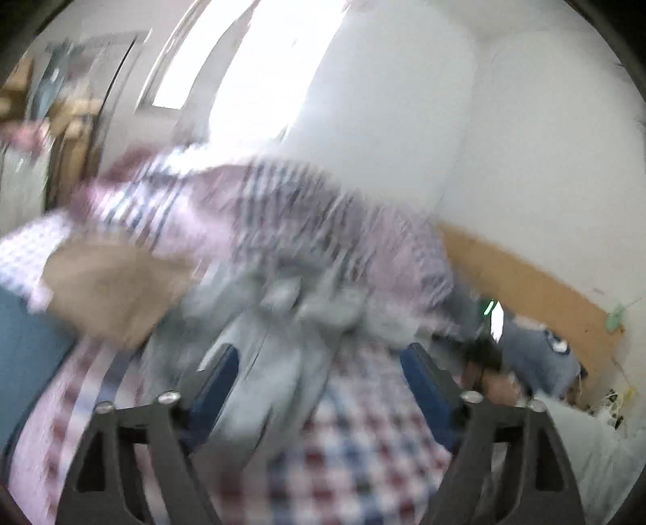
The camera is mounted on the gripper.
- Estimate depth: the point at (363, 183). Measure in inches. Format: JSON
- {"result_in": 57.0}
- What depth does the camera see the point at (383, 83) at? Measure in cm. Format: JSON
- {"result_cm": 117.4}
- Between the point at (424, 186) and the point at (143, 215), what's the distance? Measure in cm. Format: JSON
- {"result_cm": 168.0}
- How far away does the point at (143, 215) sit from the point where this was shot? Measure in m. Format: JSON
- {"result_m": 0.576}
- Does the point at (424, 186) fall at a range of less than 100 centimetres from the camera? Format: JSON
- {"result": false}
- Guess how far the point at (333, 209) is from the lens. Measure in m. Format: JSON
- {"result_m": 1.049}
